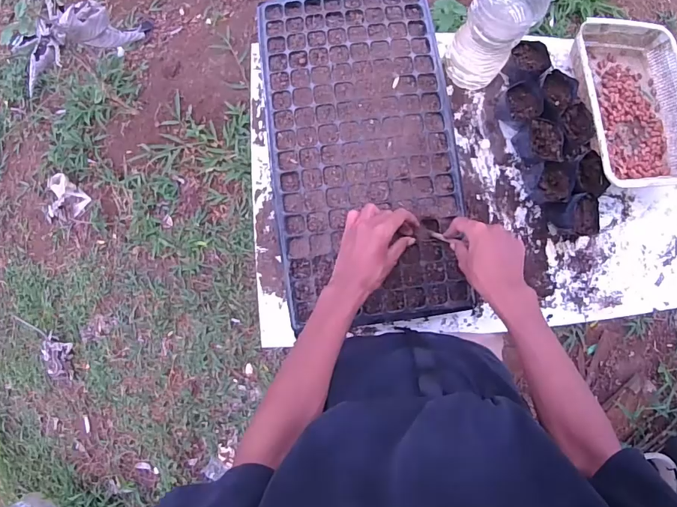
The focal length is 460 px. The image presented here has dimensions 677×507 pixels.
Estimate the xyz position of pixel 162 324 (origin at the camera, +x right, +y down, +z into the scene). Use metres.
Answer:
(-0.594, 0.242, 1.458)

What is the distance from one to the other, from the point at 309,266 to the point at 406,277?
0.140 metres

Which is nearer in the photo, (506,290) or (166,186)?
(506,290)

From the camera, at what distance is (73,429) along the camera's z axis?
1.513m

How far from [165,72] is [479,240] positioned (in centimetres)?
132.8

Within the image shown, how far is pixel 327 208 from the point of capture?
665 mm

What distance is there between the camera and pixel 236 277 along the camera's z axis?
1450mm

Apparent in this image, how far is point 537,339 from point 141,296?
1321 millimetres

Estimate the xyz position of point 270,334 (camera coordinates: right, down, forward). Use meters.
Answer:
(-0.105, 0.125, 0.702)

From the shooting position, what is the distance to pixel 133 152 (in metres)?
1.451

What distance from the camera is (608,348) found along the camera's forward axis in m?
1.316

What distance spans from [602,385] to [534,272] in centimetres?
94.1

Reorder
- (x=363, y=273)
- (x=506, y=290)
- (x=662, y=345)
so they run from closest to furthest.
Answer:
(x=506, y=290), (x=363, y=273), (x=662, y=345)

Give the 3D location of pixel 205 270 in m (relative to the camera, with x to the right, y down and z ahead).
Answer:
(-0.428, 0.057, 1.444)

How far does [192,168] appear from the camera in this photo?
1446mm

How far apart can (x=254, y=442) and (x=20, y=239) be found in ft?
5.548

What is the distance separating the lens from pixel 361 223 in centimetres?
59.8

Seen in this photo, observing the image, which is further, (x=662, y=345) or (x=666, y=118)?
(x=662, y=345)

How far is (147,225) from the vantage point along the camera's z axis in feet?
4.796

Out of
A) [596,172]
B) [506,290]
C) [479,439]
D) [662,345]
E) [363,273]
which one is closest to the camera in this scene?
[479,439]

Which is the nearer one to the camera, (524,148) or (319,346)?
(319,346)

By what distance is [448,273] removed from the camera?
65.6 cm

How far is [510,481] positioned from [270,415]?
238 millimetres
